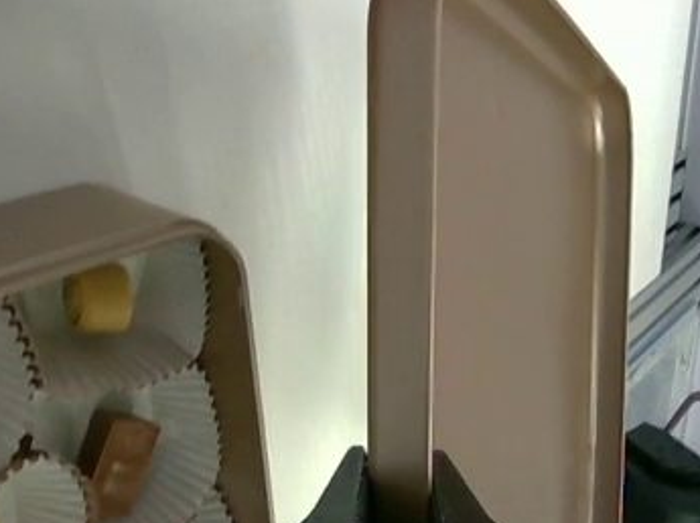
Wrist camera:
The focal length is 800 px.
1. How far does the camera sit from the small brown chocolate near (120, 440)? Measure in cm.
It's about 28.1 centimetres away.
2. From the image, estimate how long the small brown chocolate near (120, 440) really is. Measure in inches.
I make the small brown chocolate near (120, 440) about 1.5 inches.
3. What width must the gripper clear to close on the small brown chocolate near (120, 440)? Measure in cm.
2.4 centimetres, roughly.
